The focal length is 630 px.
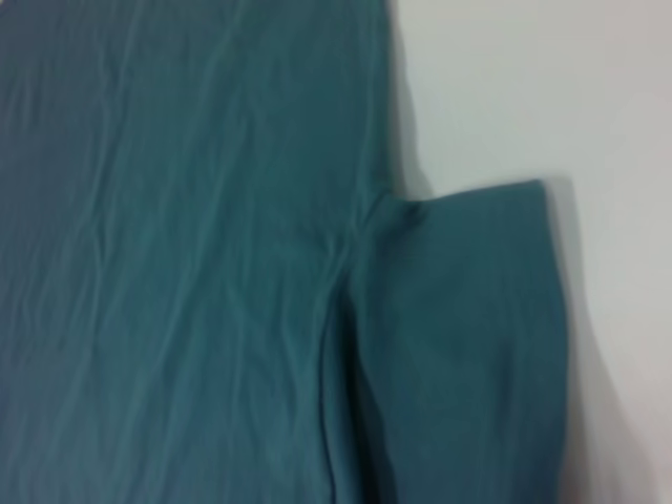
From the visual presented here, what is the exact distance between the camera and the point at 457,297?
0.879 feet

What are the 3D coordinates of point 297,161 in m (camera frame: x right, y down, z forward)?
(-0.025, -0.051, 0.350)

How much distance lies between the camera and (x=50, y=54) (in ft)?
1.995

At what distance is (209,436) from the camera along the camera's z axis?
12.97 inches

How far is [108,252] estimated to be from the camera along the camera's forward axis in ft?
1.444

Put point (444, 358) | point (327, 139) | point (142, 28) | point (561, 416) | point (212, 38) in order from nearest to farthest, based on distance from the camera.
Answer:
point (561, 416) < point (444, 358) < point (327, 139) < point (212, 38) < point (142, 28)

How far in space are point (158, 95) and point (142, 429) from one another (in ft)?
0.783

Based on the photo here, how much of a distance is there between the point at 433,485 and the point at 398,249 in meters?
0.102

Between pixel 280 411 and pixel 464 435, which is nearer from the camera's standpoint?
pixel 464 435

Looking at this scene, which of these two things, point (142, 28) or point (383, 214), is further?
point (142, 28)

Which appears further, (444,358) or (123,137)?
(123,137)

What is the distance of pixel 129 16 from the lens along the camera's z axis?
1.739 feet

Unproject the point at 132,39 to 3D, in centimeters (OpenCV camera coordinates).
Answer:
(-16.7, -17.2, 51.4)

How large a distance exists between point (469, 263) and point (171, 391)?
0.188 m

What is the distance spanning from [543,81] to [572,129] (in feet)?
0.094

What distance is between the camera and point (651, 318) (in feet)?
0.721

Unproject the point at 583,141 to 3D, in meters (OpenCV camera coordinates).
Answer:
(0.095, -0.045, 0.253)

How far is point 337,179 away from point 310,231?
0.100 feet

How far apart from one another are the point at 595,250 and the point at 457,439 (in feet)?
0.291

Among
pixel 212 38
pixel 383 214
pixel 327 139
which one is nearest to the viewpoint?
pixel 383 214

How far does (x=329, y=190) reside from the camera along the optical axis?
1.079 feet

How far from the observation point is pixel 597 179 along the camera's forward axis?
0.805 feet

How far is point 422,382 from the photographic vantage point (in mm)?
263
